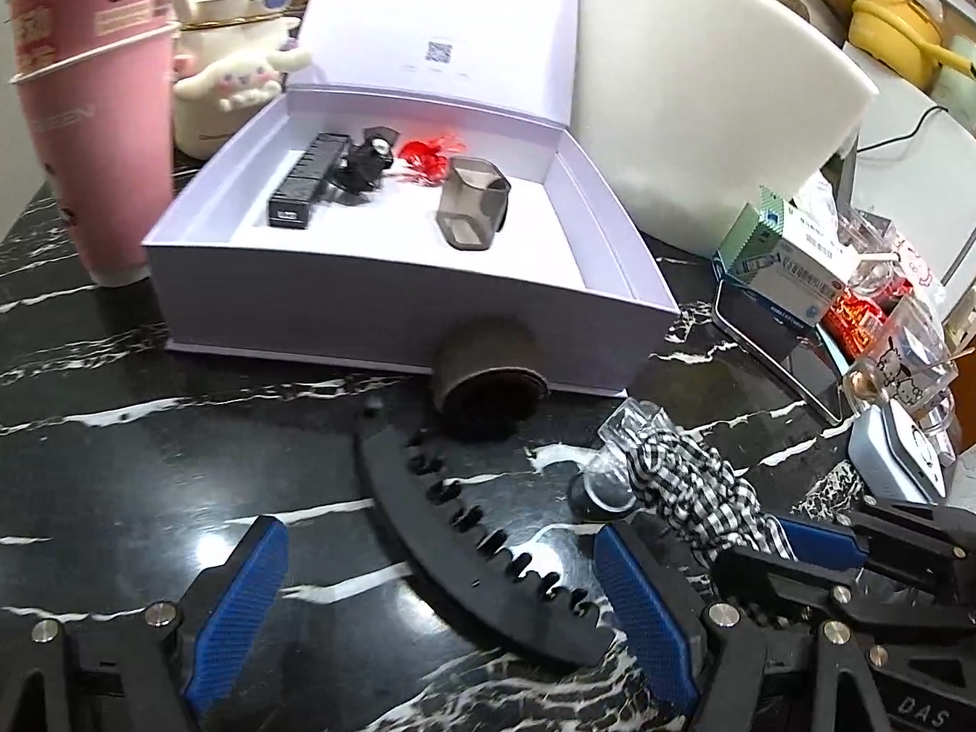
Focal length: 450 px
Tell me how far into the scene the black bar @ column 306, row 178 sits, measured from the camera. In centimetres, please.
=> 24.4 cm
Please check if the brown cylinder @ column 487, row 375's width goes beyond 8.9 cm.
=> No
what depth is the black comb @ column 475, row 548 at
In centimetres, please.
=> 14.0 cm
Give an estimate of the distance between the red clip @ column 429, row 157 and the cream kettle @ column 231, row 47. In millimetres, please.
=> 171 mm
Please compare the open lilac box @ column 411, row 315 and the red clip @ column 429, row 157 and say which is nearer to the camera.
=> The open lilac box
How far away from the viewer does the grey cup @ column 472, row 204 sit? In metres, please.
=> 0.230 m
